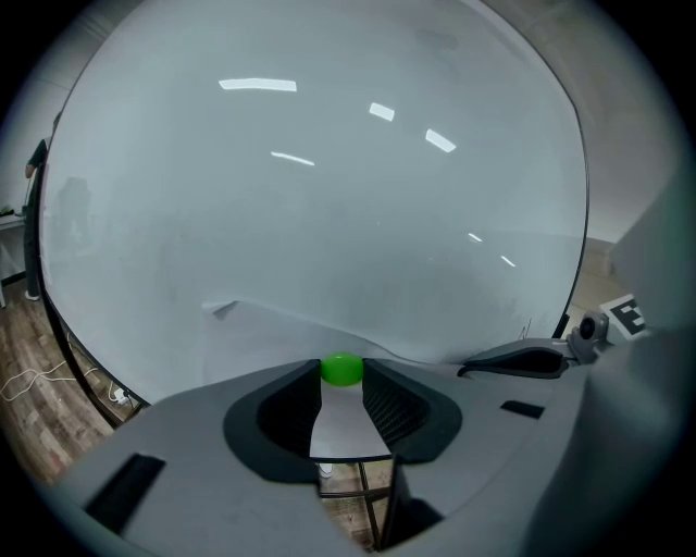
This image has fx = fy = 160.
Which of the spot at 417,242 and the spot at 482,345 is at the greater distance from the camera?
The spot at 482,345
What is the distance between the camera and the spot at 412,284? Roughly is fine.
Roughly 10 centimeters
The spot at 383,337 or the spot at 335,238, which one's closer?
The spot at 335,238
